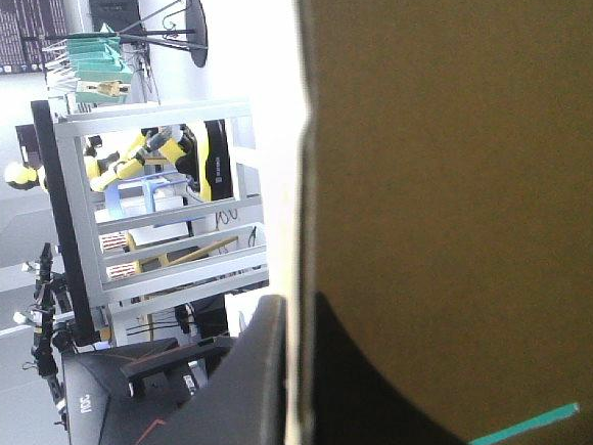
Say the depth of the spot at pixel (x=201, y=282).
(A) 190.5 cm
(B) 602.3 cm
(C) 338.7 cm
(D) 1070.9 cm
(A)

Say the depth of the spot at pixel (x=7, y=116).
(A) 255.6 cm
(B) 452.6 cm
(B)

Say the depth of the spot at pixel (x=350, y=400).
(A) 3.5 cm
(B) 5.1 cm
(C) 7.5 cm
(C)

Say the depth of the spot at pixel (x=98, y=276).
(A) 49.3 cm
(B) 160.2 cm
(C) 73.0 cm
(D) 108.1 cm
(B)

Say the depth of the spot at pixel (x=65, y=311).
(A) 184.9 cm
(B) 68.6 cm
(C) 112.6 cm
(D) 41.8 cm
(A)

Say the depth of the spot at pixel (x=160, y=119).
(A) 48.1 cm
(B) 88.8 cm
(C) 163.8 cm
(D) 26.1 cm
(C)

